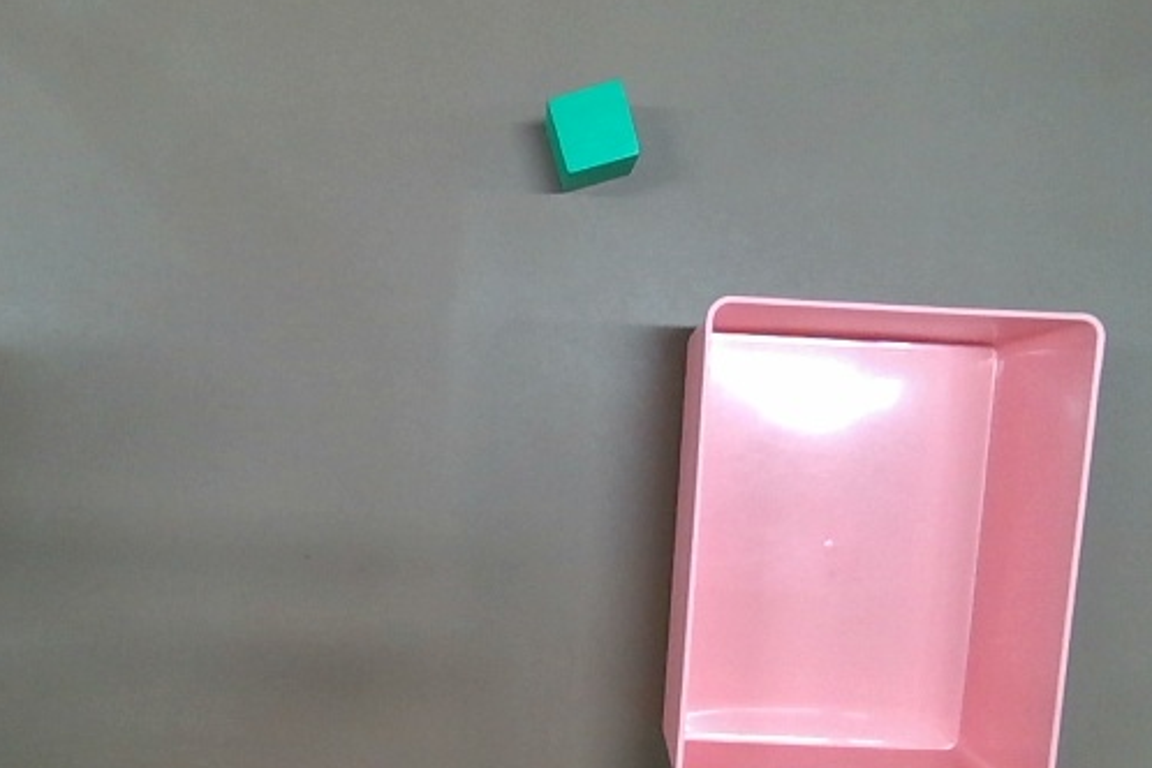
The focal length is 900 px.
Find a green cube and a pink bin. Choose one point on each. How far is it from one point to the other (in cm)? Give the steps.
Green cube: pixel (591, 135), depth: about 56.9 cm
Pink bin: pixel (1049, 570), depth: about 57.4 cm
Offset across the image: about 40.6 cm
Depth offset = 57.4 - 56.9 = 0.5 cm
Total distance = sqrt(offset across the image^2 + depth offset^2) = sqrt(40.6^2 + 0.5^2) = 40.6 cm
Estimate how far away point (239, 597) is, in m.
0.651
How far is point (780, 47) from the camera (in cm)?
60.7
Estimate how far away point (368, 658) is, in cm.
65.6
